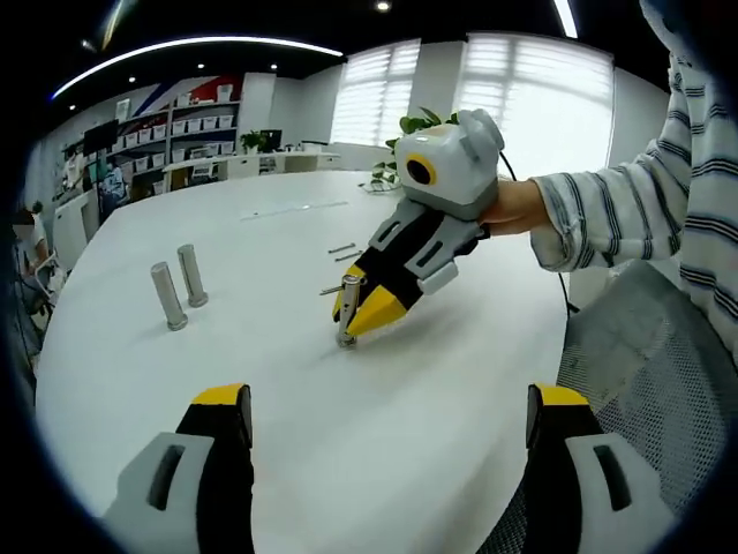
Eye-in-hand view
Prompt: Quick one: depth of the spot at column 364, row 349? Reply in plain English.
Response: 21.0 cm, roughly.

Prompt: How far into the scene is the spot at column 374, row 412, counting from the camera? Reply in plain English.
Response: Roughly 15.7 cm.

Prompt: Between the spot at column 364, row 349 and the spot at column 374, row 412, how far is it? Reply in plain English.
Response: Straight line: 6.4 cm.

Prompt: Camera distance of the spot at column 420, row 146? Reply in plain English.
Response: That's 15.1 cm.

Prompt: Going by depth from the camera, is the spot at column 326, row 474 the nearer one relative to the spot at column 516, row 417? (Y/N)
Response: Y.

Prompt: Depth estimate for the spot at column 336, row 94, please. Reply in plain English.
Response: The camera is 334.6 cm from the spot at column 336, row 94.

